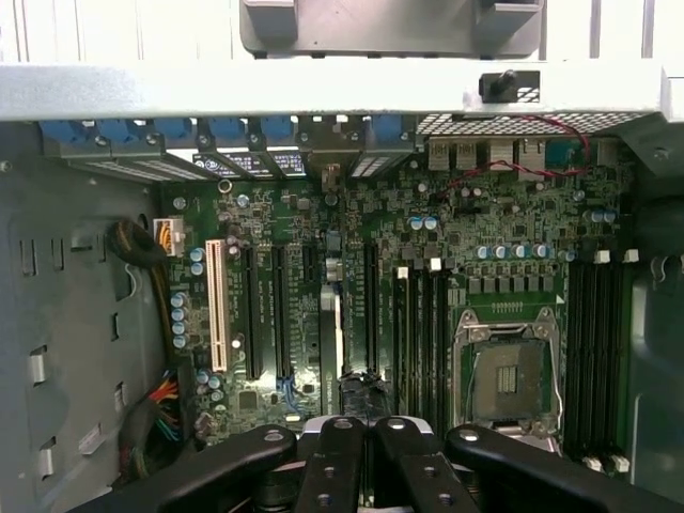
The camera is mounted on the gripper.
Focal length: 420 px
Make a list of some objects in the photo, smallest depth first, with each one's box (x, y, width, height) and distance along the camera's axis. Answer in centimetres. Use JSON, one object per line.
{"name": "multicolored cable bundle", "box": [107, 219, 67, 143], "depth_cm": 21.6}
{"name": "multicolored cable bundle", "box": [120, 446, 30, 38], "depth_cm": 21.9}
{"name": "multicolored cable bundle", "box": [149, 371, 33, 70], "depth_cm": 25.1}
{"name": "green computer motherboard", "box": [161, 156, 471, 288], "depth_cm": 29.0}

